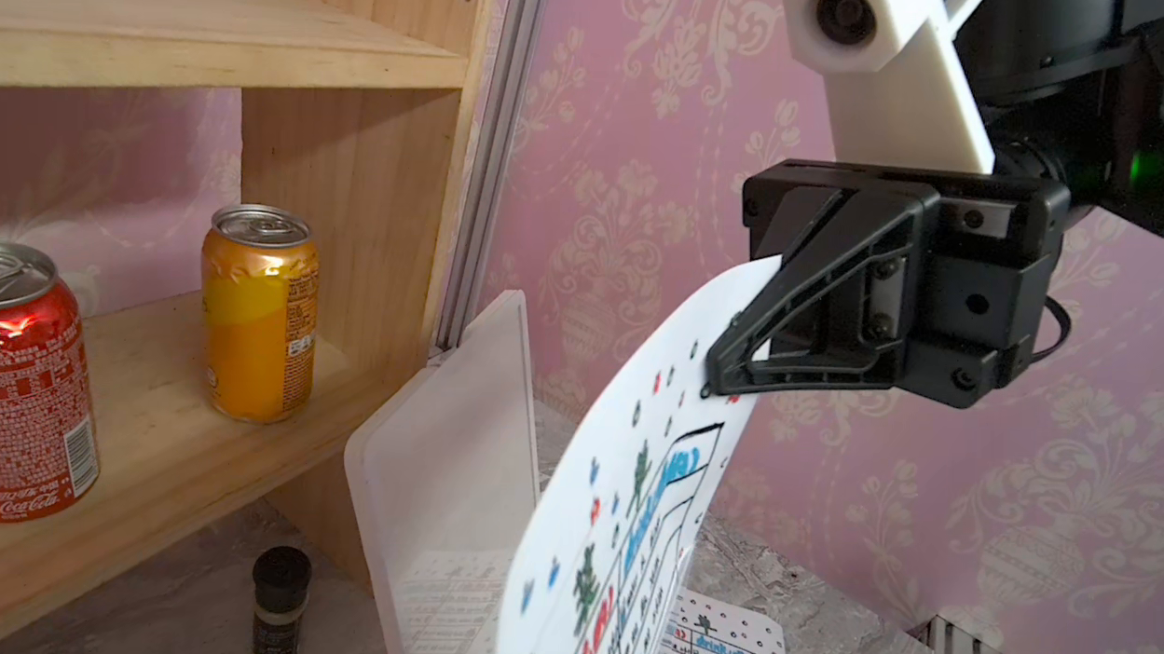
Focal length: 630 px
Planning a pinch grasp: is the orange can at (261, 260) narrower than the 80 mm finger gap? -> yes
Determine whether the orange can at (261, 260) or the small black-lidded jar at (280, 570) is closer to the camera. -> It looks like the orange can is nearer.
